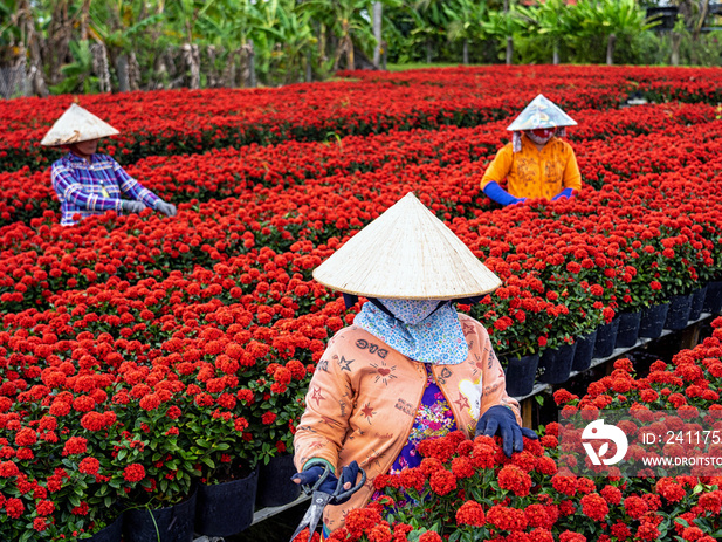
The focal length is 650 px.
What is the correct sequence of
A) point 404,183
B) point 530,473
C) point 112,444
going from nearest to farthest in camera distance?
point 530,473 → point 112,444 → point 404,183

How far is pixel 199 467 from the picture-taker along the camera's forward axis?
2.71 m

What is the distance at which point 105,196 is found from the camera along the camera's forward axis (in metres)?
5.82

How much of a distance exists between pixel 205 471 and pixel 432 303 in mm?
1480

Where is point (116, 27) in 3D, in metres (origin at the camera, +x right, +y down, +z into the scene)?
(-6.80, -6.77, 18.33)

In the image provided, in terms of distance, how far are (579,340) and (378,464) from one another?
2503 mm

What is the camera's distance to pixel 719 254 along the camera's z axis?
4.69 metres

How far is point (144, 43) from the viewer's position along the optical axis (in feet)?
61.5

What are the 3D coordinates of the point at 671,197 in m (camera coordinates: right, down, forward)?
(2.61, -0.62, 5.45)

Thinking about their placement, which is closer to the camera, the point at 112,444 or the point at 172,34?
the point at 112,444

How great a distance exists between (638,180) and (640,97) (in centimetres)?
1479

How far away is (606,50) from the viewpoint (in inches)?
1265

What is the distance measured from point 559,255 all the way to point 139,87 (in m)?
17.4

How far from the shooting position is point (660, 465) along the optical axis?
78.2 inches

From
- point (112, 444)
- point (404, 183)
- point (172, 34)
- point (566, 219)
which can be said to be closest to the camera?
point (112, 444)

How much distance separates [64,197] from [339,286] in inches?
175

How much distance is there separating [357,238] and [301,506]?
6.66ft

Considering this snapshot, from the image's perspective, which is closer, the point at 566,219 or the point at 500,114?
the point at 566,219

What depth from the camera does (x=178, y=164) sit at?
7585 mm

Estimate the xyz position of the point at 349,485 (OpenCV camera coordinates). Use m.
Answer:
(-0.03, 0.62, 1.88)

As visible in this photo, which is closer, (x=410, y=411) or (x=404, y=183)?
(x=410, y=411)

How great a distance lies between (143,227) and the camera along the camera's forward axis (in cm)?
512

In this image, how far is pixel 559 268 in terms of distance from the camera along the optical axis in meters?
4.01
